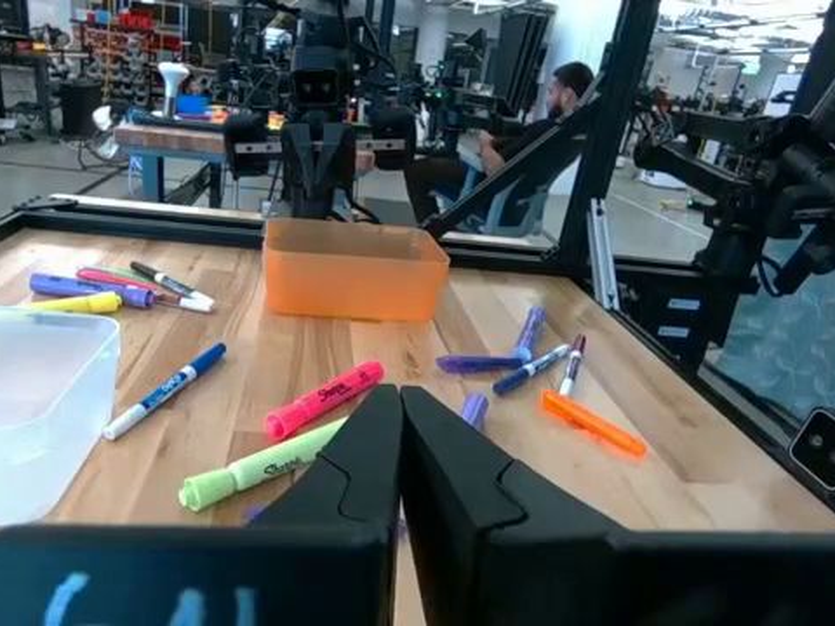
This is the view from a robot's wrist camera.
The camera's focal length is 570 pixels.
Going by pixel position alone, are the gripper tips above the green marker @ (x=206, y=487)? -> Yes.
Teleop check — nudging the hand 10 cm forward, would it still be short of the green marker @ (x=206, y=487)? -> Yes.
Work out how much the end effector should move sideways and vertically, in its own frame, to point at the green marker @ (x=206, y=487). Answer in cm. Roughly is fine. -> Left by 9 cm, then down by 14 cm.
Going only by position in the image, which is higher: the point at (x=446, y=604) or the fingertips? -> The fingertips.
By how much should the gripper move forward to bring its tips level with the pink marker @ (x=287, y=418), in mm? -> Around 235 mm.
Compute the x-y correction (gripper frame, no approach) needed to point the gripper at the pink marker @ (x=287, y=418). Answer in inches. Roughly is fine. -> Left by 2 in, then down by 5 in.
